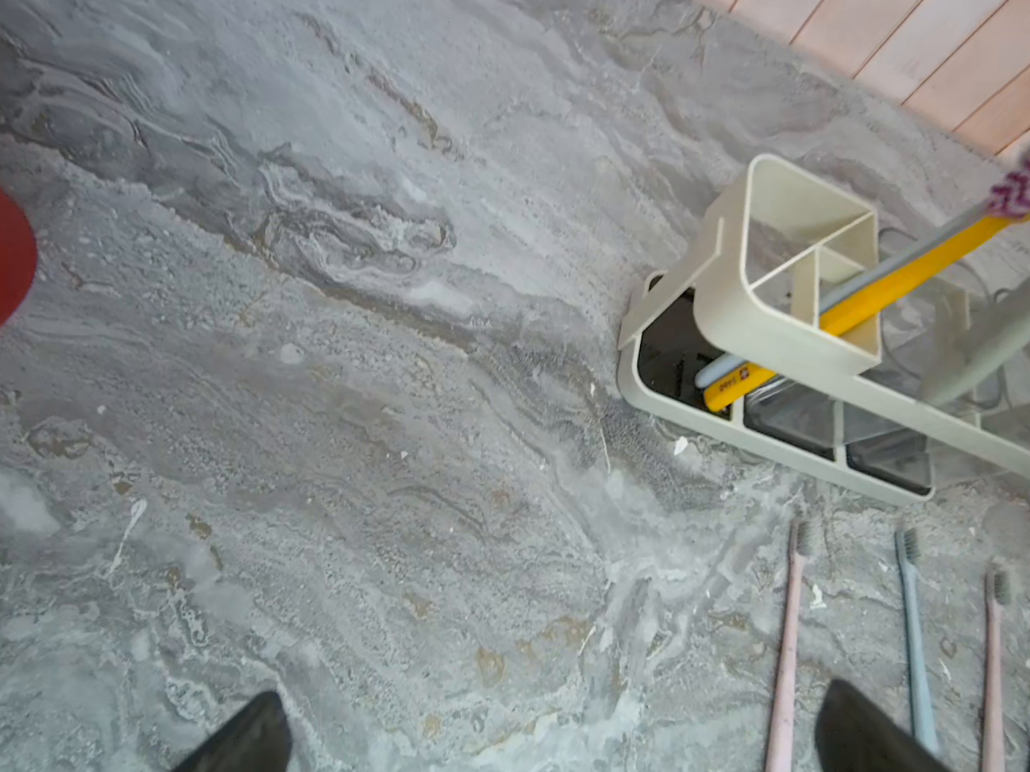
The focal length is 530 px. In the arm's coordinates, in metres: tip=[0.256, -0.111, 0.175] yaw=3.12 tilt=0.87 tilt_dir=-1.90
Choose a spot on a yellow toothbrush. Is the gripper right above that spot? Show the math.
Yellow toothbrush: at (901, 279)
Where the gripper would land: (429, 650)
Error right in the picture: about 0.163 m
Error up in the picture: about 0.135 m
Picture right, in the arm's axes = (cos(yaw), sin(yaw)) = (cos(3.12), sin(3.12)) = (-1.000, 0.022)
Picture up, in the arm's axes = (-sin(yaw), cos(yaw)) = (-0.022, -1.000)
Move = error right * picture right + error up * picture up = 0.163 * (-1.000, 0.022) + 0.135 * (-0.022, -1.000) = (-0.166, -0.131) m
Goal = tip + move = (0.256, -0.111) + (-0.166, -0.131) = (0.090, -0.242) m
Distance to move = sqrt((-0.166)^2 + (-0.131)^2) = 0.211 m
Lined up (within 0.02 m)? 0.211 >= 0.02, so no
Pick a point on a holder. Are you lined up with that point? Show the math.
Holder: at (777, 330)
Where the gripper would land: (429, 650)
Error right in the picture: about 0.119 m
Error up in the picture: about 0.117 m
Picture right, in the arm's axes = (cos(yaw), sin(yaw)) = (cos(3.12), sin(3.12)) = (-1.000, 0.022)
Picture up, in the arm's axes = (-sin(yaw), cos(yaw)) = (-0.022, -1.000)
Move = error right * picture right + error up * picture up = 0.119 * (-1.000, 0.022) + 0.117 * (-0.022, -1.000) = (-0.122, -0.114) m
Goal = tip + move = (0.256, -0.111) + (-0.122, -0.114) = (0.134, -0.225) m
Distance to move = sqrt((-0.122)^2 + (-0.114)^2) = 0.167 m
Lined up (within 0.02 m)? 0.167 >= 0.02, so no
